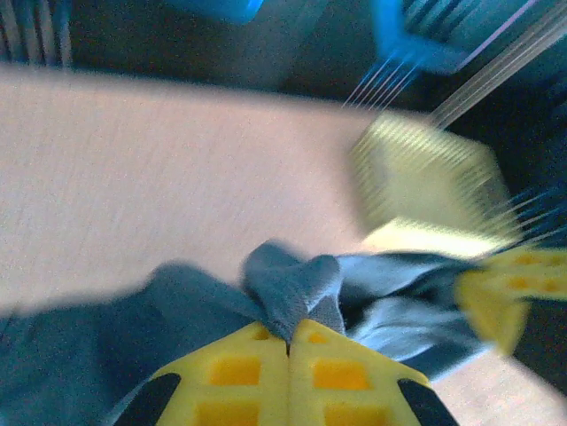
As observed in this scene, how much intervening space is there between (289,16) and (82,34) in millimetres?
283

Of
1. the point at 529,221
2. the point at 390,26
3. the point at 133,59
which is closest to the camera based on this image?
the point at 133,59

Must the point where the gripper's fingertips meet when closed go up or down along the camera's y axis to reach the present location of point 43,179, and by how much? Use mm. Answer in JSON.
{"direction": "up", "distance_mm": 74}

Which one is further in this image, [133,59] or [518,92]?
[518,92]

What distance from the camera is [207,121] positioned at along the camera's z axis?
1.822 feet

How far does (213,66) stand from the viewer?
551 mm

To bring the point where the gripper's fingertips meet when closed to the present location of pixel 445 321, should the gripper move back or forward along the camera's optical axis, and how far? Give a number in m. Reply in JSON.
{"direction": "forward", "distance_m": 0.084}

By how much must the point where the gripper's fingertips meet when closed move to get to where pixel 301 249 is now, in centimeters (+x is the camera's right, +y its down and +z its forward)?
(2.6, 2.2, 42.9)

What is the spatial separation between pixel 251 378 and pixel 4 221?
426 mm

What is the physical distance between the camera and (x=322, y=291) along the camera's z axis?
0.097m

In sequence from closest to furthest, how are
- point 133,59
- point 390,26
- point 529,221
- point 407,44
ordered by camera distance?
point 133,59
point 390,26
point 407,44
point 529,221

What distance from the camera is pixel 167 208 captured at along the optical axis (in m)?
0.461

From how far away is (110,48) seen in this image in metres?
0.476

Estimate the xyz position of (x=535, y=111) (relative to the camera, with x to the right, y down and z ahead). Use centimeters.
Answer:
(49.8, -20.0, 67.4)

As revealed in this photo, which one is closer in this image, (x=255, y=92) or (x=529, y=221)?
(x=255, y=92)

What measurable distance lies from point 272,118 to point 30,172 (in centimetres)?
37.5

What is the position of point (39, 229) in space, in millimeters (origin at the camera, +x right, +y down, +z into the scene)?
(-275, 19, 384)

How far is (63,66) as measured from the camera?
1.573 feet

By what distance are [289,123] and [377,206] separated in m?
0.224

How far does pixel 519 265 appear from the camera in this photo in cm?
17.0

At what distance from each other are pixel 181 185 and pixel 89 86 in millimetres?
197

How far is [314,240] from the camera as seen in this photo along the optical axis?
54.1 centimetres

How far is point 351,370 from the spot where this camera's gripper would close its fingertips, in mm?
26

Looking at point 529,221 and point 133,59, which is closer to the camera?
point 133,59

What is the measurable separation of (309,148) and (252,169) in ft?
0.431

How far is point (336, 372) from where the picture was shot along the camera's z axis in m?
0.071

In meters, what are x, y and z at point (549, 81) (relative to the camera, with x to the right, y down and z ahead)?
(0.507, -0.250, 0.650)
